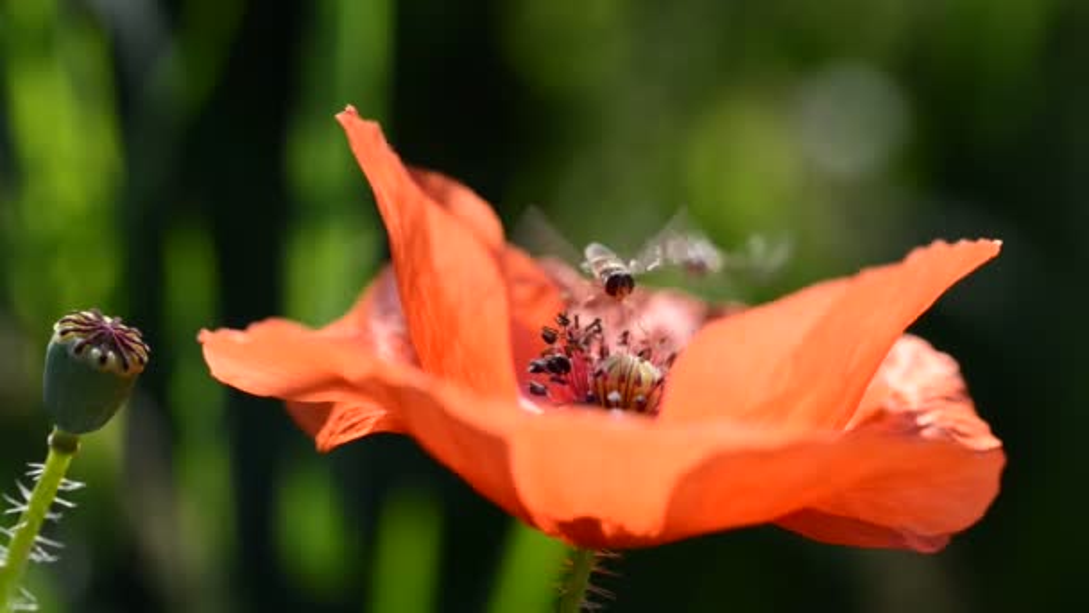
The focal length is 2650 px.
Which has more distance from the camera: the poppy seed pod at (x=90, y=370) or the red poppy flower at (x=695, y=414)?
red poppy flower

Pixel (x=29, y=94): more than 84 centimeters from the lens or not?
No.

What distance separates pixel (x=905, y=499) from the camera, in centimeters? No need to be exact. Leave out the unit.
25

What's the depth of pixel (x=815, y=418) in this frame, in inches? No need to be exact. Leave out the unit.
10

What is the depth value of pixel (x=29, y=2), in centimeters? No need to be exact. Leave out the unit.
35

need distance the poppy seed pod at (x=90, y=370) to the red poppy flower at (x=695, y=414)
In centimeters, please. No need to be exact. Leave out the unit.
6

